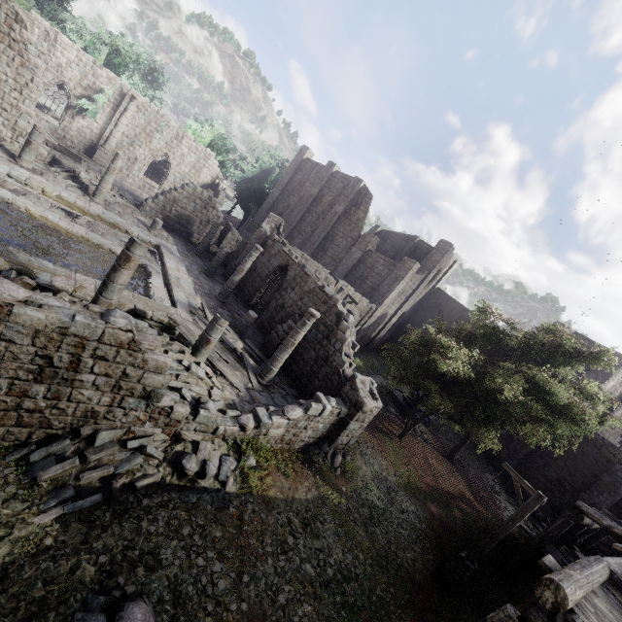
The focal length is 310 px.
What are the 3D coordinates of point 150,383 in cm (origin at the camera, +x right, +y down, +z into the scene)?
(-388, 175, 750)

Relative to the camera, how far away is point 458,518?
52.2 ft

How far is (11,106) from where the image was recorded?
17.2 m

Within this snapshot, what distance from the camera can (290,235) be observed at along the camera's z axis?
36.0 meters

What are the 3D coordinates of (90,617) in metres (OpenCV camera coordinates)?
(-3.72, 5.18, 5.25)

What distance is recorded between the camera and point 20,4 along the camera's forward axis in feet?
80.6

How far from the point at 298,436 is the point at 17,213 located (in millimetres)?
14671

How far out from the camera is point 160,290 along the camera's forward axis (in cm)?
1532

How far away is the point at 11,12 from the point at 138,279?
15018 millimetres

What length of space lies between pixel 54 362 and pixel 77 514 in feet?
10.5

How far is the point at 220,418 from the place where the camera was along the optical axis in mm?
9727

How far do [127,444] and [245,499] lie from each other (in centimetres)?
374

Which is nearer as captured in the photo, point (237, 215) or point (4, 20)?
point (4, 20)

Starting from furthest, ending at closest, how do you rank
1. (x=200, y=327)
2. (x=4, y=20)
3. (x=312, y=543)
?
1. (x=4, y=20)
2. (x=200, y=327)
3. (x=312, y=543)

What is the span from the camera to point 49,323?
5.73 m

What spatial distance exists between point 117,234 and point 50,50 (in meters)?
17.9

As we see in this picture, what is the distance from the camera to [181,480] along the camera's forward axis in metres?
8.24

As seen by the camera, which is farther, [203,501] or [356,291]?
[356,291]

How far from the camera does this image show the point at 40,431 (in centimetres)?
686

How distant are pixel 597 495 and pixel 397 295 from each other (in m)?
20.3

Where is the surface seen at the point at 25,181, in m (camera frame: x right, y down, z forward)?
(-13.51, -6.15, 14.73)

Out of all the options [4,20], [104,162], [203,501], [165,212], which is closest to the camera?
[203,501]

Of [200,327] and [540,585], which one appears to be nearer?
[540,585]
